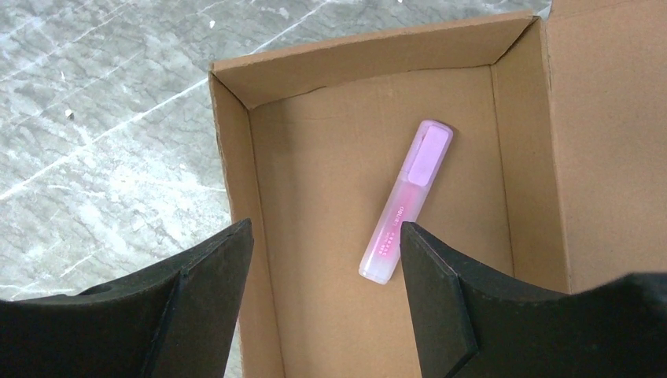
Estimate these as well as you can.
Could you estimate how far the spot at pixel (x=324, y=315) is from the camera (inches)? Format: JSON

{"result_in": 10.1}

Depth check: which is nearer the camera, the spot at pixel (x=501, y=142) or the spot at pixel (x=549, y=61)? Format: JSON

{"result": "spot at pixel (x=549, y=61)"}

Which is nearest the camera out of the spot at pixel (x=235, y=161) and the spot at pixel (x=629, y=353)? Format: JSON

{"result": "spot at pixel (x=629, y=353)"}

Distance of the spot at pixel (x=318, y=124) from the lens (inches)? Format: JSON

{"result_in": 9.8}

Depth to the spot at pixel (x=348, y=54), please. Report lengths in inches. Format: JSON

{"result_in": 7.8}

